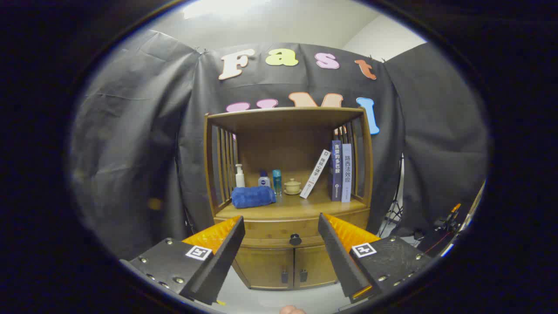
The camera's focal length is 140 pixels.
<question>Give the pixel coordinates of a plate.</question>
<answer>I can't see the plate here.</answer>
<question>Locate a wooden cabinet with one point.</question>
<answer>(261, 266)</answer>
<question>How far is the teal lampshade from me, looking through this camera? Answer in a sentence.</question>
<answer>No teal lampshade in view, so I can't say.</answer>
<question>Need depth of the round dark knob from the camera. Answer in a sentence.</question>
<answer>The distance from the camera to the round dark knob is 383mm.</answer>
<question>Where in the image can you see a rolled blue towel?</question>
<answer>(253, 196)</answer>
<question>i need the depth for the point at (280, 111)
Answer in a sentence.</question>
<answer>From where the picture was taken, the point at (280, 111) is about 467mm away.</answer>
